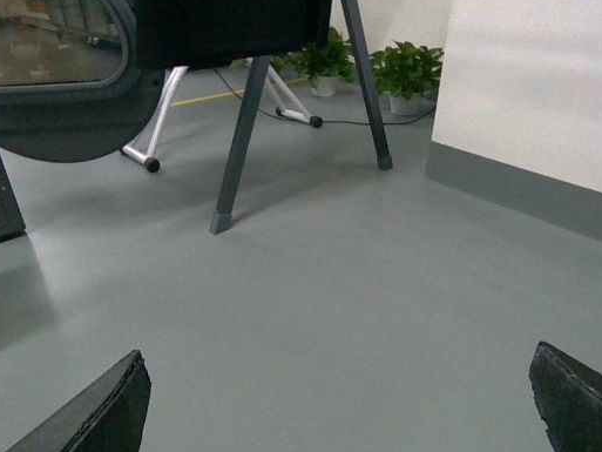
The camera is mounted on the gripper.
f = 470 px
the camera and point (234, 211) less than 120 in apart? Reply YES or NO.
YES.
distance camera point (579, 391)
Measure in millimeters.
83 mm.
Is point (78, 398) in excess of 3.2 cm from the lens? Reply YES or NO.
YES.
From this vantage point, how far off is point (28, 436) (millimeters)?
71 mm.
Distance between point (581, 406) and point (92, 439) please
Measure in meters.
0.085 m.
